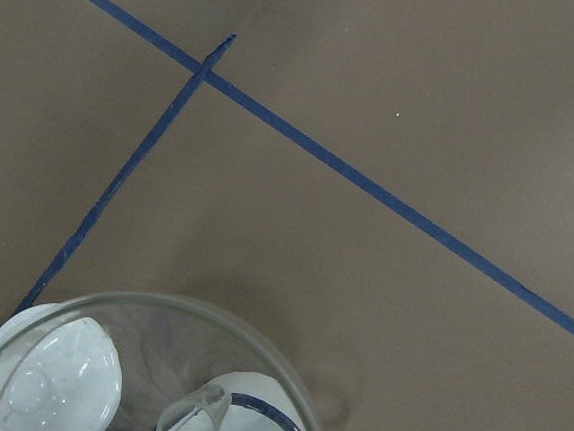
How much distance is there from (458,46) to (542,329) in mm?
228

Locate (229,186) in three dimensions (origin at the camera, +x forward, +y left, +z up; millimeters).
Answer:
(434, 46, 23)

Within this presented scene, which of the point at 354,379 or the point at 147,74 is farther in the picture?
the point at 147,74

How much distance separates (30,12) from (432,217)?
371mm

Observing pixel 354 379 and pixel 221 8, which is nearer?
pixel 354 379

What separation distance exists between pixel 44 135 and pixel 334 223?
0.244 m

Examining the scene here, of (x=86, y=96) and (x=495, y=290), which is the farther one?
(x=86, y=96)

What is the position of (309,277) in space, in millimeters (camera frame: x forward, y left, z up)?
(425, -17, -48)

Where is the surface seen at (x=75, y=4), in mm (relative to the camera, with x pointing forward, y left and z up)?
(454, 177, 177)

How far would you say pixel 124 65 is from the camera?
44.7 cm

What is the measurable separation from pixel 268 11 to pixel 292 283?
222mm

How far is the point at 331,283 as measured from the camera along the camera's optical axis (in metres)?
0.424

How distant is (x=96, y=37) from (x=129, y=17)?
0.032 meters

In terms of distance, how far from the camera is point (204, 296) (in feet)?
1.401

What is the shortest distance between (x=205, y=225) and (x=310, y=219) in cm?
8.3

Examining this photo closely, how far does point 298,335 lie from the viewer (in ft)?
1.384

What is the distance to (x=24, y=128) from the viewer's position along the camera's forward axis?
445mm

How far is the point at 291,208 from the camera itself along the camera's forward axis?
0.430m

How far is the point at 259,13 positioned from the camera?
0.446 m

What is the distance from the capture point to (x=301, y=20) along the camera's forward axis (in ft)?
1.457

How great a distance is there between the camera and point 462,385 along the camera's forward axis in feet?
1.358
